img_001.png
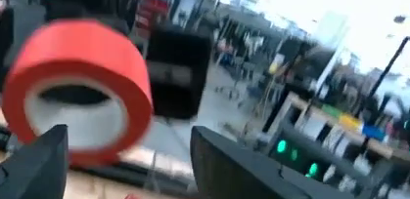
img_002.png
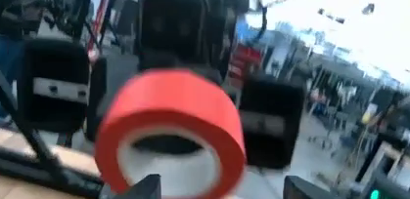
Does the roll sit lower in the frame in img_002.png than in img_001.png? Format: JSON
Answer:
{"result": "yes"}
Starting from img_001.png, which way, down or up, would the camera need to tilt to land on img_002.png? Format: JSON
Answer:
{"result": "up"}
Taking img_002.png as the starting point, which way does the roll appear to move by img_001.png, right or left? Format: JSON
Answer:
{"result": "left"}
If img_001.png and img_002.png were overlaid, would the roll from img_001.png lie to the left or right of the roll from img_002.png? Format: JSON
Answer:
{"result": "left"}
